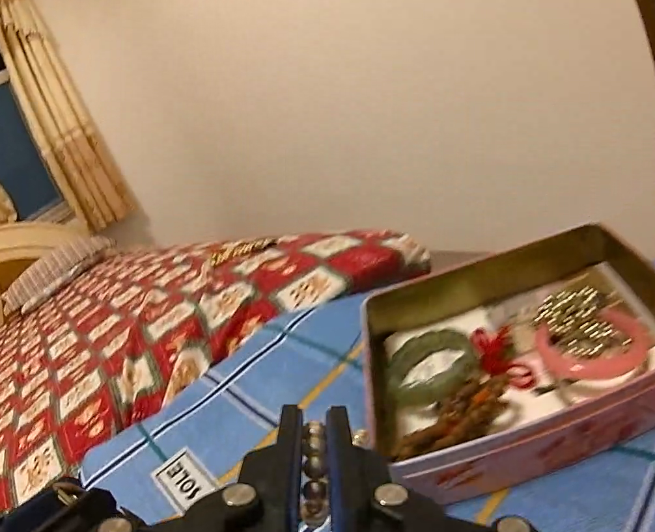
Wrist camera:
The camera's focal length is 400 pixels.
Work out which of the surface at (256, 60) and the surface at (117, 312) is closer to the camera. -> surface at (117, 312)
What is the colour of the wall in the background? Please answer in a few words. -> Off-white or beige
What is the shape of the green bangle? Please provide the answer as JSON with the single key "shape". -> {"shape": "ring"}
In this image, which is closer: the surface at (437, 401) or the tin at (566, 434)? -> tin at (566, 434)
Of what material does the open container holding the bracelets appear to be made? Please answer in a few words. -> Metal, apparently tin
